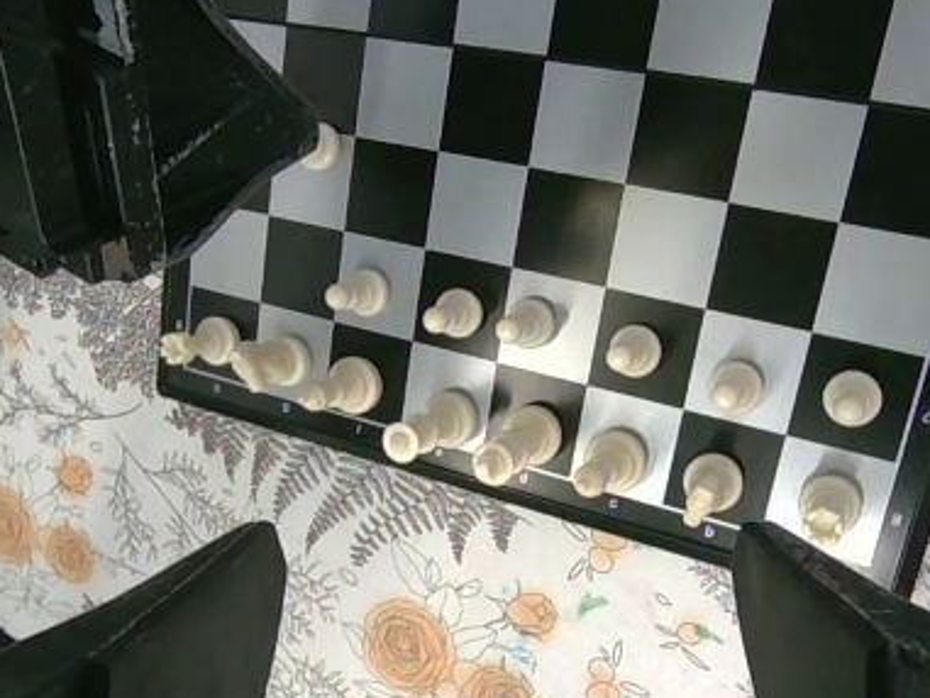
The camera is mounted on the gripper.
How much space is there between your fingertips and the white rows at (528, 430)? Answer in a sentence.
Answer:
The gap between the jaw tips and the white rows at (528, 430) is about 15.7 centimeters.
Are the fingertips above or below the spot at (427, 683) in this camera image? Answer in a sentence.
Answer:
The fingertips appear above the spot at (427, 683) in the camera image.
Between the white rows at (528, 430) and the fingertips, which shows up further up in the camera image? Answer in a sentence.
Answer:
In the camera image, the white rows at (528, 430) appears further up.
